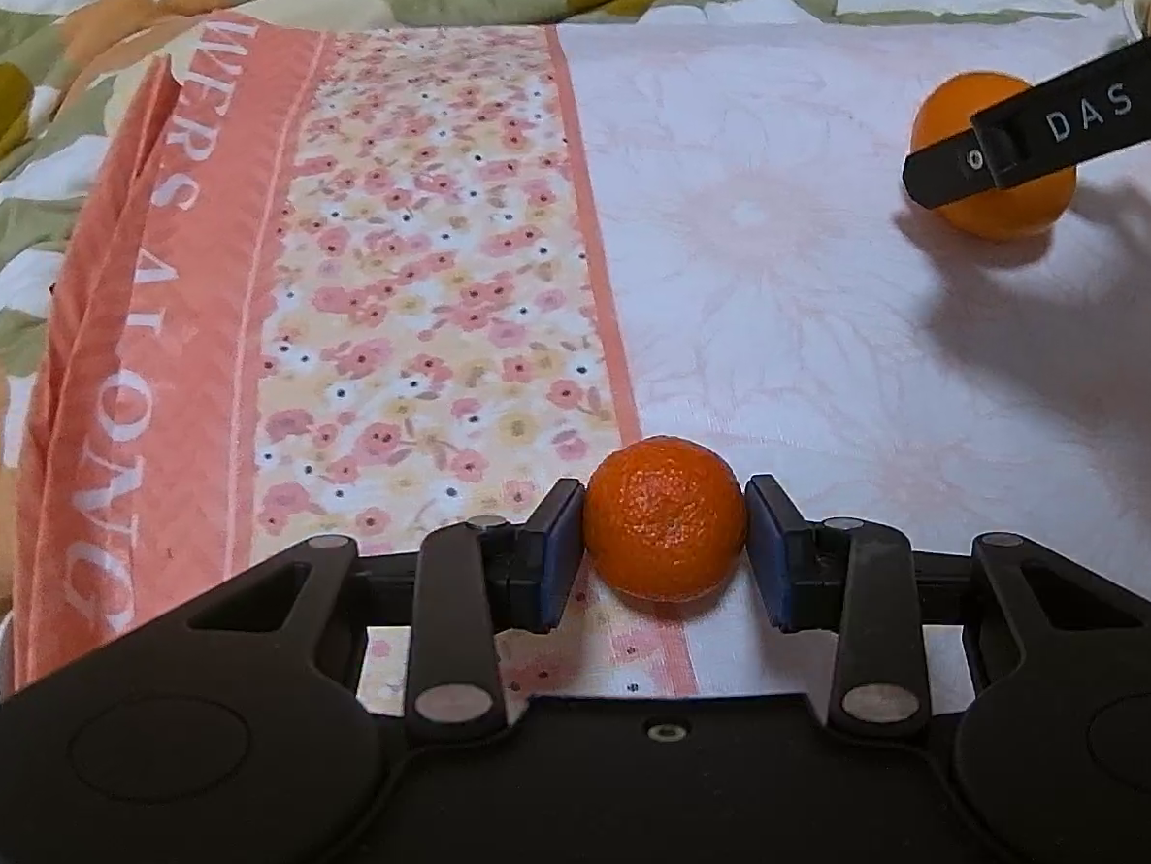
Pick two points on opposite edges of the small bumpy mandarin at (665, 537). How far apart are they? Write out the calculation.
Real span ≈ 3.5 cm
Opposite edges: (665, 437), (665, 607)
Apparent span = 607 − 437 = 170 px
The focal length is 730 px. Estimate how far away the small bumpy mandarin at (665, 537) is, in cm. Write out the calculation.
Depth = focal length × real span / apparent span = 730 × 3.5 / 170 = 15.0 cm
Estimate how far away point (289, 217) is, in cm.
22.5
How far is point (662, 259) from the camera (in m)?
0.22
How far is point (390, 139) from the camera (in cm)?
24.8
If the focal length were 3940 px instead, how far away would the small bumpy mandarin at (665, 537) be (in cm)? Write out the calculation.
Depth = focal length × real span / apparent span = 3940 × 3.5 / 170 = 81.1 cm
